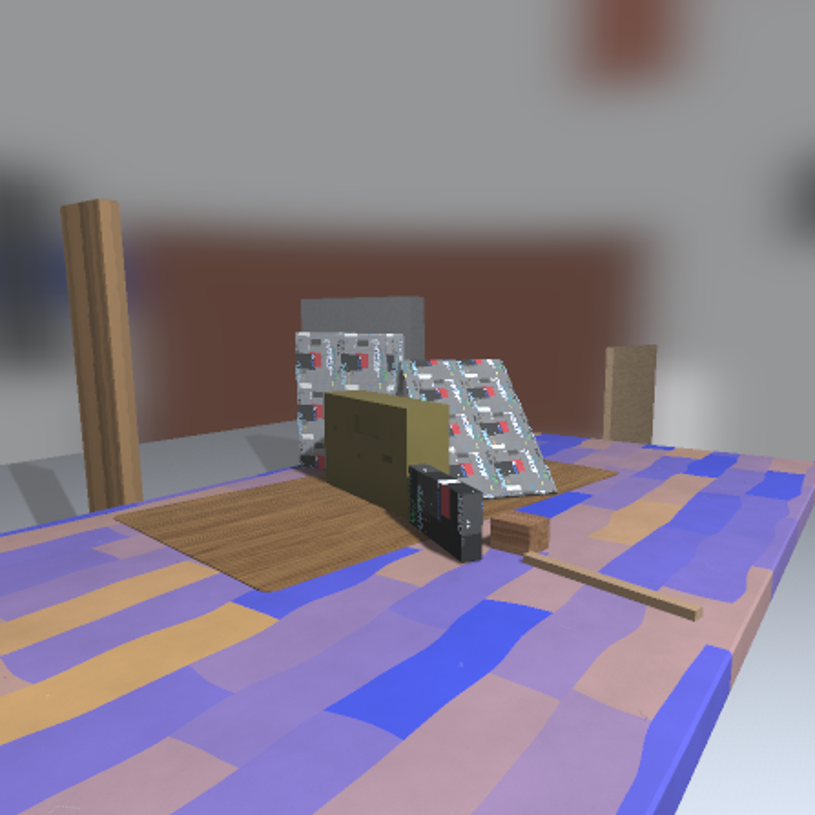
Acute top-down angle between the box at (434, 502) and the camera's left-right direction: 70°
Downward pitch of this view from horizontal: 7°
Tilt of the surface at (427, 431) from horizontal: 90°
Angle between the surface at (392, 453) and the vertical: 4°
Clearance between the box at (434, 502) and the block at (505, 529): 2.1 cm
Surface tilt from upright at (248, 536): 90°
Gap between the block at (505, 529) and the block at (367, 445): 9.7 cm
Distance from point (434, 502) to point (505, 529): 6.4 cm
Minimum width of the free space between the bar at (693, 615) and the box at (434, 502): 3.2 cm
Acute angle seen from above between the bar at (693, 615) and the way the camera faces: 39°
